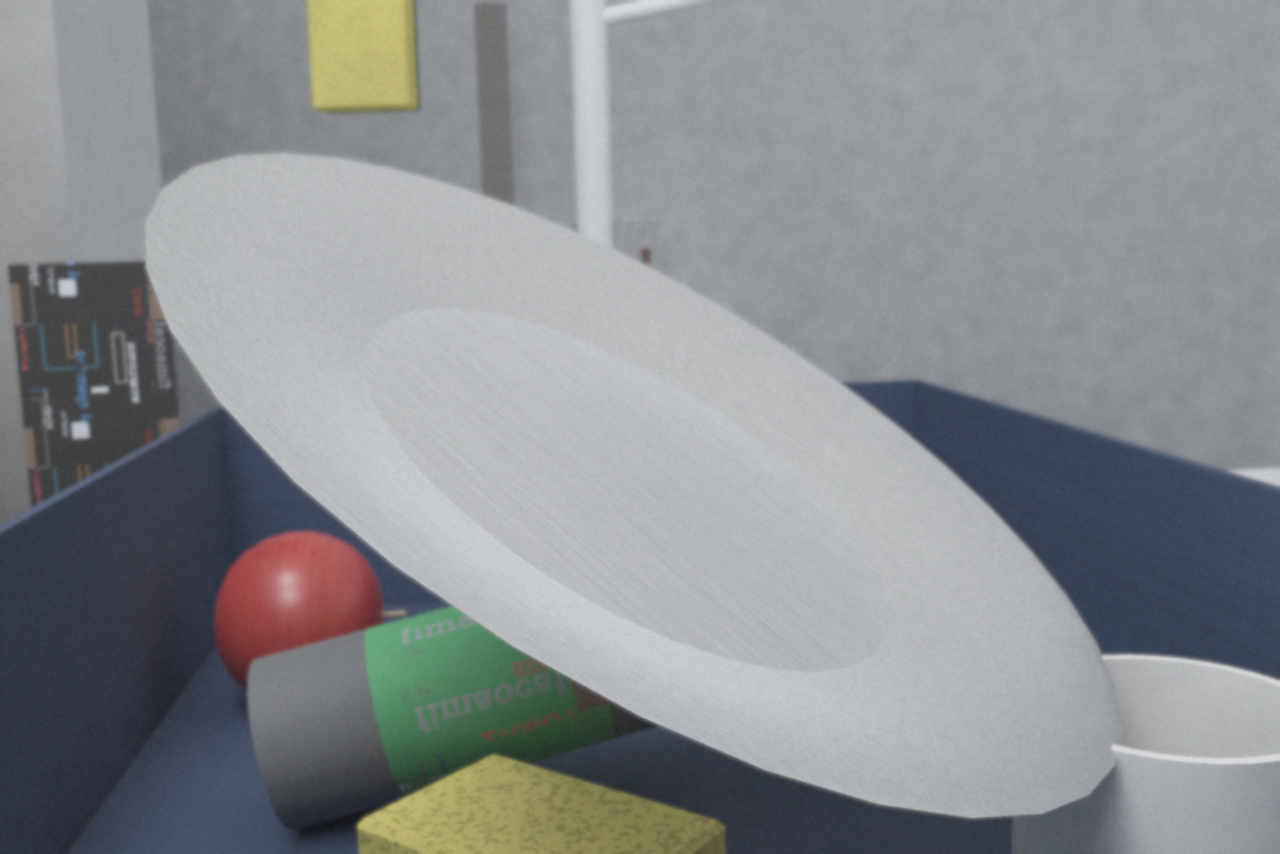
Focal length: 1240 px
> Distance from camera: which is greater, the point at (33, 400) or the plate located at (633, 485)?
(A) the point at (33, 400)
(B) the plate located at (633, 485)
(A)
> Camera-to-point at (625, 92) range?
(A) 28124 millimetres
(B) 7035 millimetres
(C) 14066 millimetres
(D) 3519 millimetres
(D)
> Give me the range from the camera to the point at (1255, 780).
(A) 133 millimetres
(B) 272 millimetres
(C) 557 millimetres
(B)
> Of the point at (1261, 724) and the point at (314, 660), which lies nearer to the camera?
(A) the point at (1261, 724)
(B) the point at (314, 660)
(A)
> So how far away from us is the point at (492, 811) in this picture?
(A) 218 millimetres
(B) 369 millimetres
(B)
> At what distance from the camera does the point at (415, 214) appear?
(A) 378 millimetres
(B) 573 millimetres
(A)
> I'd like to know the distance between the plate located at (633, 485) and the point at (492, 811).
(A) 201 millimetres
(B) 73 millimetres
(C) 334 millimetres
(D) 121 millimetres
(D)
